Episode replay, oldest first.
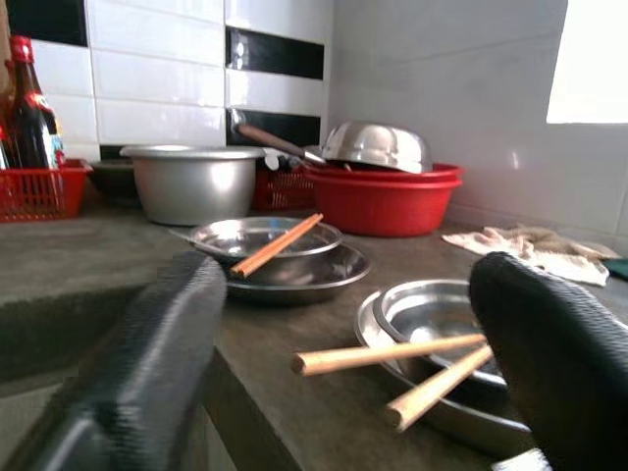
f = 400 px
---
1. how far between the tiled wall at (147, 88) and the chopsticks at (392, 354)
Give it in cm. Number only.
90.2
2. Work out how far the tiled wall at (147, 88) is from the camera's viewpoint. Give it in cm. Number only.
88.6
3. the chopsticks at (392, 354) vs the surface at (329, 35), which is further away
surface at (329, 35)
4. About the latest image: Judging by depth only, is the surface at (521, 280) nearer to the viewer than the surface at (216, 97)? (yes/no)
Yes.
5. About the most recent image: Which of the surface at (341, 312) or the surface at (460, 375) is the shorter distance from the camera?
surface at (460, 375)
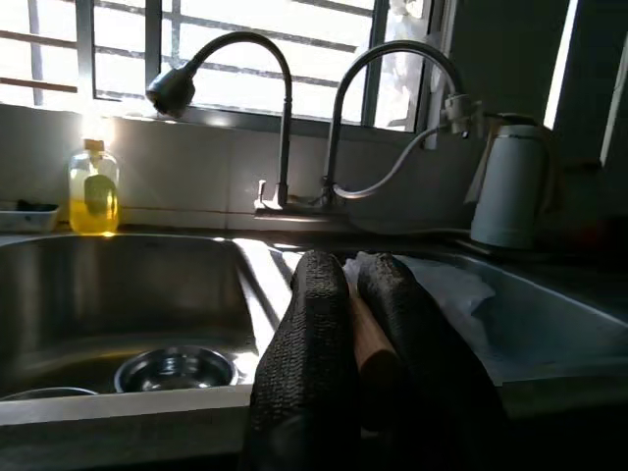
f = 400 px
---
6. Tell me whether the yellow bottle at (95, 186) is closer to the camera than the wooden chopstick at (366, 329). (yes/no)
No.
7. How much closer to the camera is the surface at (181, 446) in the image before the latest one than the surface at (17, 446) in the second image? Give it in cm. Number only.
14.9
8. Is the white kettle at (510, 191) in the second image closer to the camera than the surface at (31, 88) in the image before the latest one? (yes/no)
No.
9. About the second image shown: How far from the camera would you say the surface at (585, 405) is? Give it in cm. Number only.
30.7
